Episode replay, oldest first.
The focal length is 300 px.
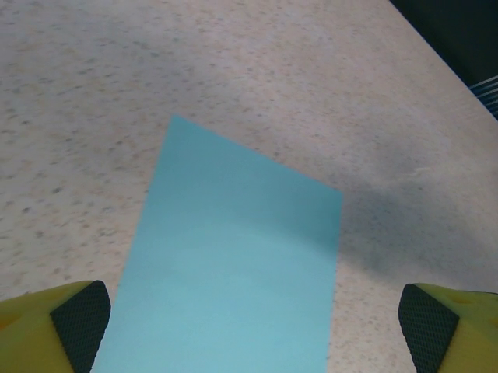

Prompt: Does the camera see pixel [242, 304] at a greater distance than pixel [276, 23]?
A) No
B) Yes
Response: A

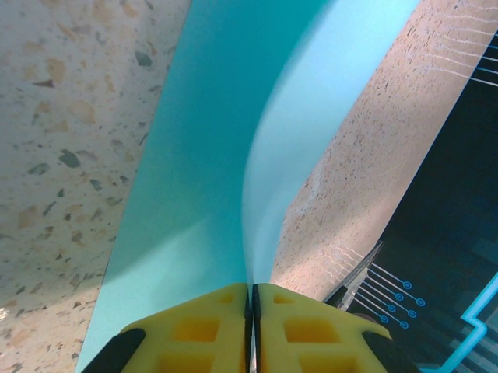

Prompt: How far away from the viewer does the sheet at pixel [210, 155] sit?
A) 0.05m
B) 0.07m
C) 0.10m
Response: C

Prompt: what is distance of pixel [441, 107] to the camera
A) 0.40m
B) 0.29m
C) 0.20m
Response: A

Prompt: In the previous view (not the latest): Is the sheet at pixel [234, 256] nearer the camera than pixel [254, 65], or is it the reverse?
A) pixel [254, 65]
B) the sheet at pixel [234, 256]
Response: B

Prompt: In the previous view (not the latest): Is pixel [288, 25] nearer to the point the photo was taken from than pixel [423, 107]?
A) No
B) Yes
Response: B

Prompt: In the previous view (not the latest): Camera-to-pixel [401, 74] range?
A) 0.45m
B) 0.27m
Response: A

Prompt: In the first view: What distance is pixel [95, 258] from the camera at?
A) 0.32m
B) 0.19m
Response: B

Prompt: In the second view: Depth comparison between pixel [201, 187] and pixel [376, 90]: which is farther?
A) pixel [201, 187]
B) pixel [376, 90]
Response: B

